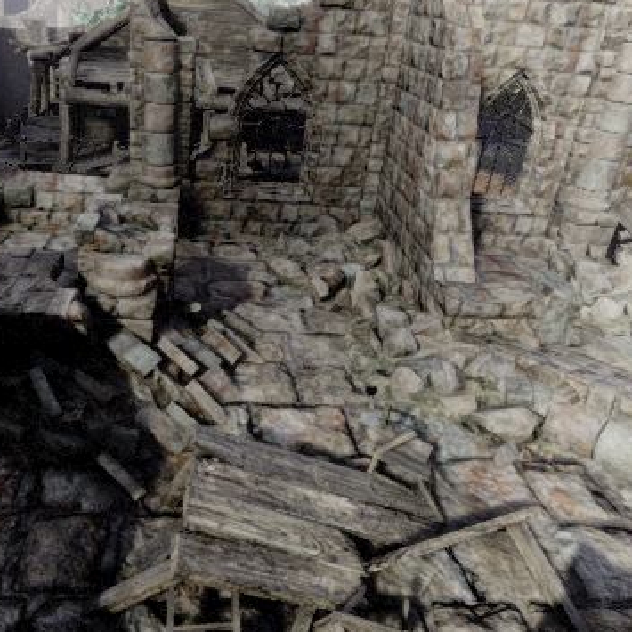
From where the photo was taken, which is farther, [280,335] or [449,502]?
[280,335]

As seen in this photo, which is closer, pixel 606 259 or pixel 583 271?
pixel 583 271

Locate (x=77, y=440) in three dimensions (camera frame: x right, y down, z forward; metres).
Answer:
(-2.80, 1.44, 6.53)

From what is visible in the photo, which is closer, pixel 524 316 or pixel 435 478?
pixel 435 478

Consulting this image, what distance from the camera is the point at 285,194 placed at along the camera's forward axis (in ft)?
43.2

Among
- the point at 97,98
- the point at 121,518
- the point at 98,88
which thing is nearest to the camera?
the point at 121,518

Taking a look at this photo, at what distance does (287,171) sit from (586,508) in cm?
1390

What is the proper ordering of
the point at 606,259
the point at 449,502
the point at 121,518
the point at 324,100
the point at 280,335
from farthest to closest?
the point at 606,259, the point at 324,100, the point at 280,335, the point at 449,502, the point at 121,518

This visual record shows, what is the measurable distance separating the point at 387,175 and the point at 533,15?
14.6 ft

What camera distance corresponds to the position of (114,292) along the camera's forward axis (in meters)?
7.46

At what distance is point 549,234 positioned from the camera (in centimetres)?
1459

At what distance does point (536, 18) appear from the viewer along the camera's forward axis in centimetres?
1213

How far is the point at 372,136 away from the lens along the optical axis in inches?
496

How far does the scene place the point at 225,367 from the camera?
27.9 feet

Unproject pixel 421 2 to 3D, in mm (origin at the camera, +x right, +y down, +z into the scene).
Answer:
(1993, -6048, 10699)

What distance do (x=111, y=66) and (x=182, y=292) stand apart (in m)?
11.1

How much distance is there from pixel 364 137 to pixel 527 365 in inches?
252

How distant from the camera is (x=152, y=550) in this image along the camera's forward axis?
5554 mm

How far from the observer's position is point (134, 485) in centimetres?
633

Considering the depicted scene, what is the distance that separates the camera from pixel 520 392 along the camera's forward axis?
8514 millimetres

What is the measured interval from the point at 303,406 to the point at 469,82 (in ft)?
20.3

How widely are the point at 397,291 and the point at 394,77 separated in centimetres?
459

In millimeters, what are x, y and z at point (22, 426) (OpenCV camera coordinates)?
(-3539, 1317, 6602)
